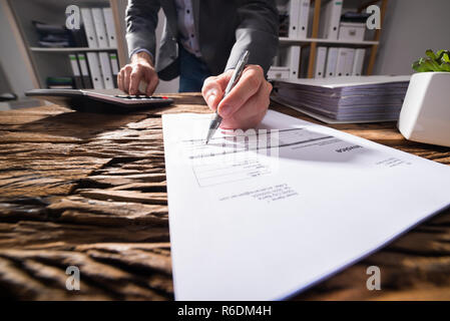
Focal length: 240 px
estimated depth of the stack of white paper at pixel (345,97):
46.5 cm
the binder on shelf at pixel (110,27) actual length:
26.0 cm
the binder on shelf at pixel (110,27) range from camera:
157.4 cm
